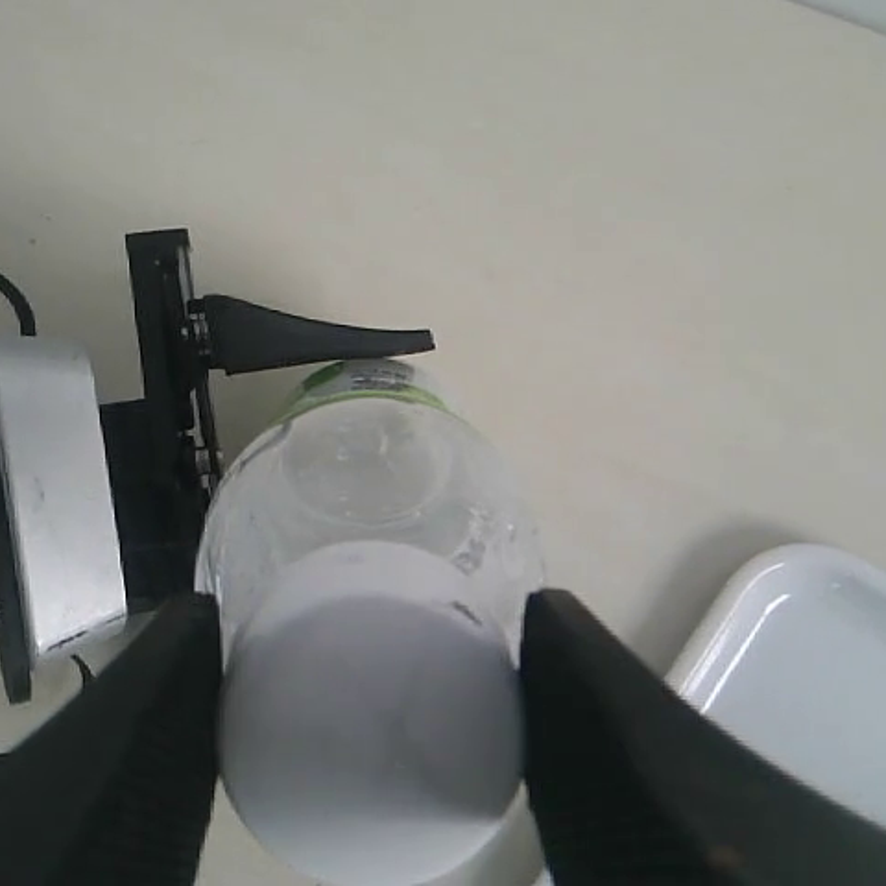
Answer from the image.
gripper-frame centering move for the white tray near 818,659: 14.9 cm right and 10.9 cm down.
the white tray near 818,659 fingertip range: 23.8 cm.
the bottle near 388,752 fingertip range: 2.9 cm.
